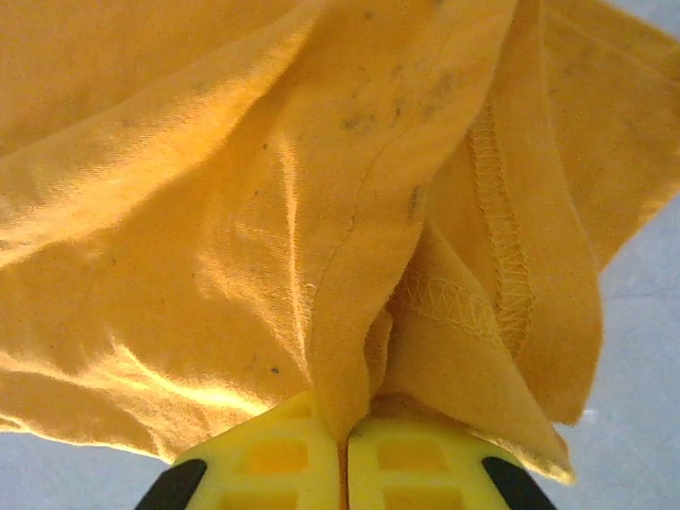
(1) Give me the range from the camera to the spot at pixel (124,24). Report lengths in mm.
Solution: 139
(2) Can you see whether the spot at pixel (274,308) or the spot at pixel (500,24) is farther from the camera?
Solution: spot at pixel (274,308)
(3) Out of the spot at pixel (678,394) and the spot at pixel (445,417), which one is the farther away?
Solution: spot at pixel (678,394)
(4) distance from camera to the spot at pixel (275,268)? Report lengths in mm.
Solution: 124
